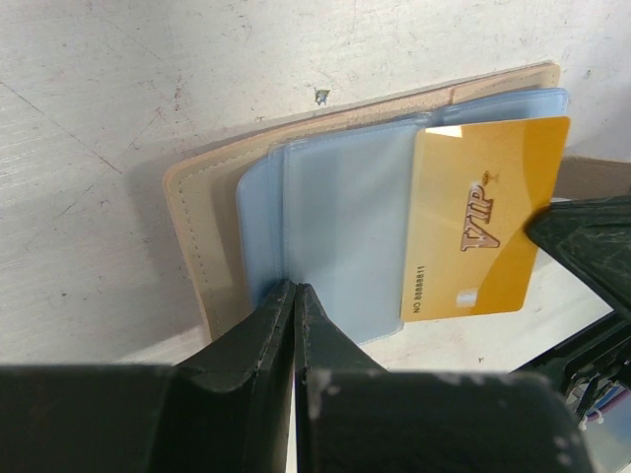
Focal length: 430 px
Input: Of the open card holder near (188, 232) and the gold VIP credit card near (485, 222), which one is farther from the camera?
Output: gold VIP credit card
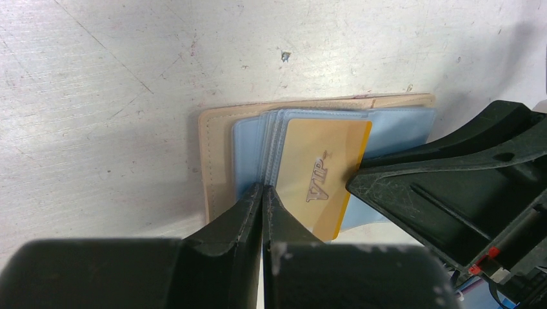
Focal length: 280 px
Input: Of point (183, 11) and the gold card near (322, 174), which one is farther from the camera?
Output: gold card near (322, 174)
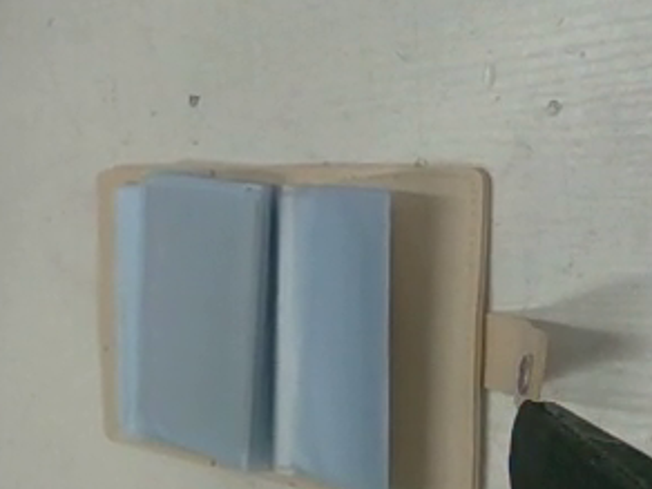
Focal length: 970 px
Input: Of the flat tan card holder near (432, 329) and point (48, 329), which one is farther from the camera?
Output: point (48, 329)
